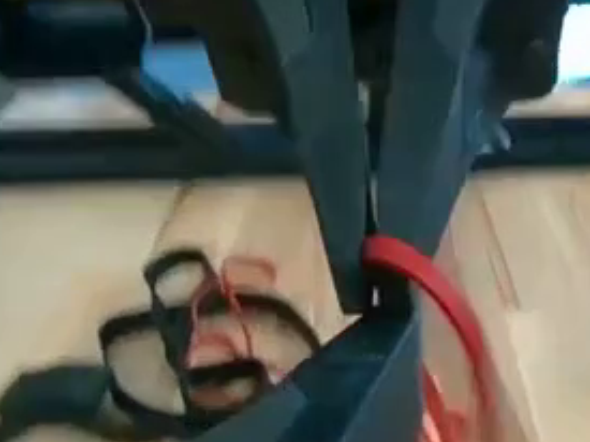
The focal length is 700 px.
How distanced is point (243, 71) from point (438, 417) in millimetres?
241

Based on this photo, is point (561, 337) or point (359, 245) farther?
point (561, 337)

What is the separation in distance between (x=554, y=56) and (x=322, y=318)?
0.292m

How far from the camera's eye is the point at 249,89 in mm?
151

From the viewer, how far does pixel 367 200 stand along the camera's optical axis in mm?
98

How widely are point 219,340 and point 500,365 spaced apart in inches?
5.99

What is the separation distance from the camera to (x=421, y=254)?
0.299ft

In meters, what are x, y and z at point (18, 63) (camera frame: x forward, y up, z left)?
(0.178, 0.037, 0.062)

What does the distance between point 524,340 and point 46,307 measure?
0.277m

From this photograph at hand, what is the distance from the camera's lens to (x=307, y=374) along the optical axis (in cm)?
7.5

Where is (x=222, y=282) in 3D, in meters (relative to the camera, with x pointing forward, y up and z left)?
(0.425, -0.035, 0.039)

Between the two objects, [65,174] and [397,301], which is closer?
[397,301]

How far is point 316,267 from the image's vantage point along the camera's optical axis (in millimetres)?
457

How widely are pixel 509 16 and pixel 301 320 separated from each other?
286 mm

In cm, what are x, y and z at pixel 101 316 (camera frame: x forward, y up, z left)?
(43.4, -5.4, 10.5)

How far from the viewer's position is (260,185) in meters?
0.557

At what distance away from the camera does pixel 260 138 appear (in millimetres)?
575

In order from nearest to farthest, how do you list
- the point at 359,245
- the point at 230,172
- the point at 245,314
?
the point at 359,245, the point at 245,314, the point at 230,172

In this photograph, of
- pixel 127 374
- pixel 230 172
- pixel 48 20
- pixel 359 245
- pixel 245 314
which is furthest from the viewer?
pixel 230 172

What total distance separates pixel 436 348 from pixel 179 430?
13.6 centimetres

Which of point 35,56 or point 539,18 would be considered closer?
point 539,18

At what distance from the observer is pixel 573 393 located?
0.336 meters

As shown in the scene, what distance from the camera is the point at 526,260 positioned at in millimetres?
437
